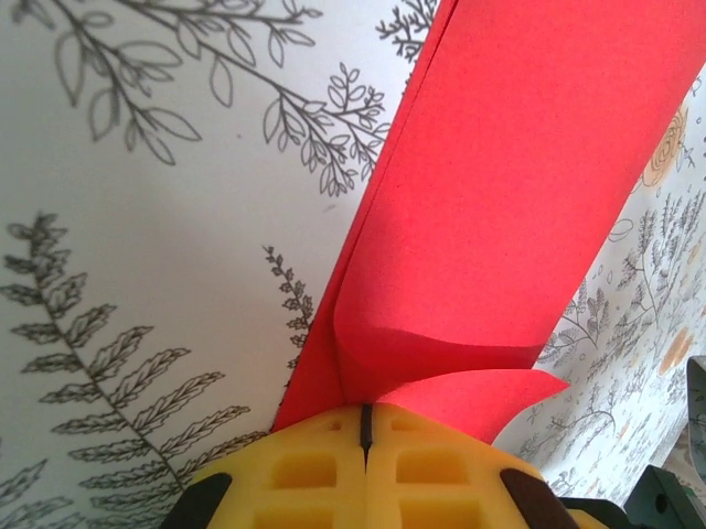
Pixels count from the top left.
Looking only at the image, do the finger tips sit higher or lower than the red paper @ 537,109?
lower
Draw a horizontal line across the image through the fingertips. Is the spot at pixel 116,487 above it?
no
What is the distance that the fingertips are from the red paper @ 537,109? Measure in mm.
78 millimeters
